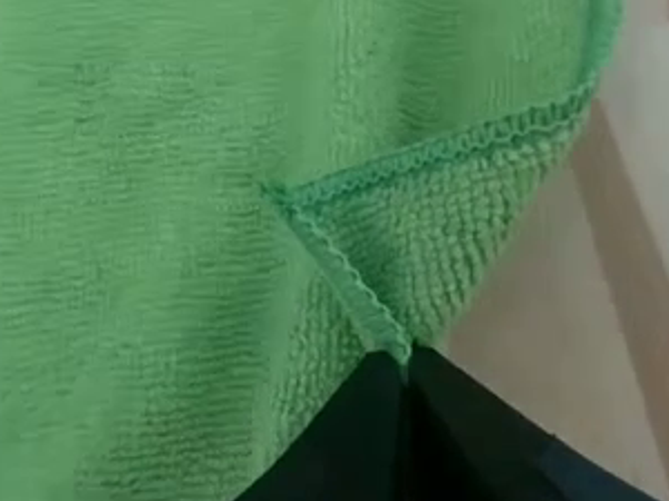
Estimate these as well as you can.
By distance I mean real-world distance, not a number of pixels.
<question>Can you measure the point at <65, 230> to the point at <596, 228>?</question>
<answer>~101 millimetres.</answer>
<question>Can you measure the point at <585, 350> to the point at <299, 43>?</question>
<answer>~80 millimetres.</answer>
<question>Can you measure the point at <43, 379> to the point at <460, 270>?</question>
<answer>~79 millimetres.</answer>
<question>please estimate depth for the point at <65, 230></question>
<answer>~140 millimetres.</answer>
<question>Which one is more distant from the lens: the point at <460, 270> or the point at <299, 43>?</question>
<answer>The point at <299, 43>.</answer>
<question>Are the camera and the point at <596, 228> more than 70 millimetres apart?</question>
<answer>Yes.</answer>
